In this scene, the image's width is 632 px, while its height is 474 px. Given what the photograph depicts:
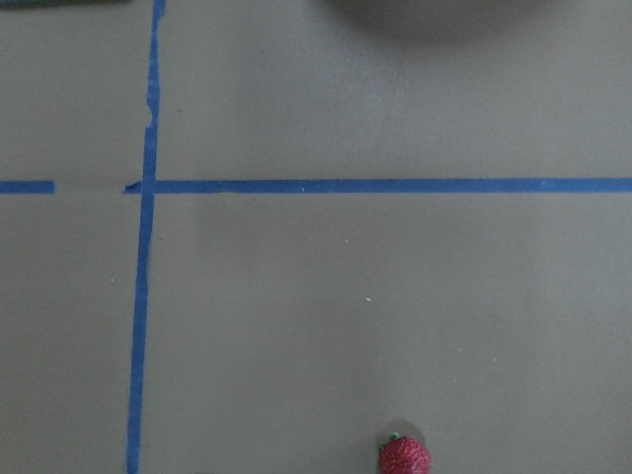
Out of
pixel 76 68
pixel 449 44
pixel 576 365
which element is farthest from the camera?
pixel 76 68

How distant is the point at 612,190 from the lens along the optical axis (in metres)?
0.305

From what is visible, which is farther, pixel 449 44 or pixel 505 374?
pixel 449 44

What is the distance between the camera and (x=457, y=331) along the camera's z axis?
30.5 centimetres

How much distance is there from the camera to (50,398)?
12.67 inches

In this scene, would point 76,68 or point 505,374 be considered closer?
point 505,374

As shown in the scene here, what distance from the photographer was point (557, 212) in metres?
0.307

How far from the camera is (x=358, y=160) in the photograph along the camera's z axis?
1.050 feet

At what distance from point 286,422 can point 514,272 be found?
18.3 centimetres

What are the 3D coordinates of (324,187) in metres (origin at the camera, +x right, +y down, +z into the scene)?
(0.005, -0.034, 0.320)

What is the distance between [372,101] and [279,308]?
6.28 inches

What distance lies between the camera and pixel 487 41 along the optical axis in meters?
0.321

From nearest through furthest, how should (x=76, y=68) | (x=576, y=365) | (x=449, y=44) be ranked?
(x=576, y=365) → (x=449, y=44) → (x=76, y=68)

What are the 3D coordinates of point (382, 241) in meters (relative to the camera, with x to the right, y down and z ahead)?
(0.045, 0.004, 0.314)

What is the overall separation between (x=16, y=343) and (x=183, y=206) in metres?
0.155

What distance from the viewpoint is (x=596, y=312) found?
0.981ft

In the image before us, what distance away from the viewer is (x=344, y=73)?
1.071ft

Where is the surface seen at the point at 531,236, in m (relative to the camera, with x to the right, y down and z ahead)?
(0.144, 0.001, 0.306)

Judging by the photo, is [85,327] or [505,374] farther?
[85,327]

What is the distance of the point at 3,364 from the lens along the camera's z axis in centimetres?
32.7

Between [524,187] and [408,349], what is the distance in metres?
0.135

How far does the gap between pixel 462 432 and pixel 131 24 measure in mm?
374

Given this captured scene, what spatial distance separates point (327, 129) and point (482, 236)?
130 millimetres
